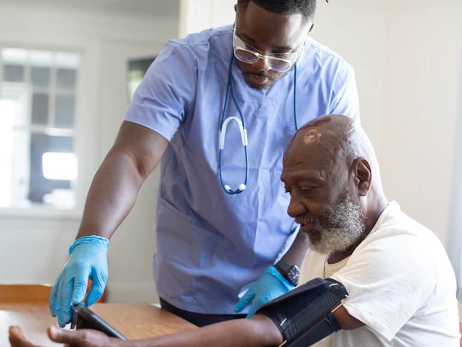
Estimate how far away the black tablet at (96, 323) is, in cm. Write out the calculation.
Opposite edges: (71, 325), (126, 338)
True span ≈ 9.1 cm
Span in pixels = √((126 − 71)² + (338 − 325)²) = 57 px
Focal length ≈ 580 px
Depth = focal length × true span ÷ span in pixels = 580 × 9.1 ÷ 57 = 92.6 cm
